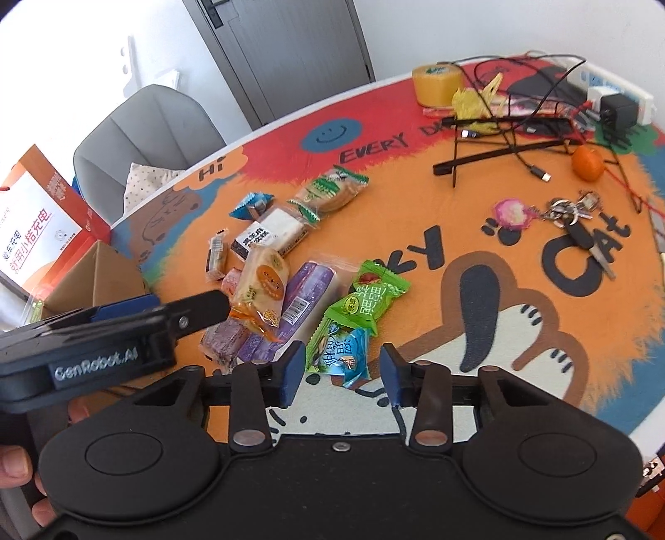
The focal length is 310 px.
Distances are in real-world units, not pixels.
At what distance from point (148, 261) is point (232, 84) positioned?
5.326ft

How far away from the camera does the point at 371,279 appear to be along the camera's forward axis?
0.254m

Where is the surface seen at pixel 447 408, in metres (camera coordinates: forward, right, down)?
(0.068, 0.026, 0.033)

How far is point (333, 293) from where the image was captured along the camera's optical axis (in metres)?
0.254

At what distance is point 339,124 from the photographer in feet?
1.444

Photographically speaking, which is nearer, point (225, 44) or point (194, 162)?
point (194, 162)

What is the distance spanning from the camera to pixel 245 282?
22.5cm

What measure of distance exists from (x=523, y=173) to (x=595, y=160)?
93 mm

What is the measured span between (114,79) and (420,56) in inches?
65.21

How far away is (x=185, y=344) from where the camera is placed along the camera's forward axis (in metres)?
0.294

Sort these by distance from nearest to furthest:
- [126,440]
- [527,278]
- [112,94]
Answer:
1. [126,440]
2. [527,278]
3. [112,94]

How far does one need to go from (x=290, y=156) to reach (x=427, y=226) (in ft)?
0.790

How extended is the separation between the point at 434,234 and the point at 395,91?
1.082 feet

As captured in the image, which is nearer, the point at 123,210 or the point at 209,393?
the point at 209,393

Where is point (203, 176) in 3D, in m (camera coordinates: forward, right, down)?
(0.481, -0.238, -0.168)

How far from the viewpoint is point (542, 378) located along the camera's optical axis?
186 mm

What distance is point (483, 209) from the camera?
28.1 centimetres

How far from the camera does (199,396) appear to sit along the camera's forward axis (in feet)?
0.247

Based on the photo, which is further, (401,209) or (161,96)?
(161,96)

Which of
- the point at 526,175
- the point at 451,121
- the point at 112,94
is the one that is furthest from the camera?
the point at 112,94

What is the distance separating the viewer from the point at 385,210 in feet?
1.033

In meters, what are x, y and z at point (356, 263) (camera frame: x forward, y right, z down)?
(0.289, 0.014, -0.009)

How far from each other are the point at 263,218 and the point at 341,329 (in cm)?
15.8
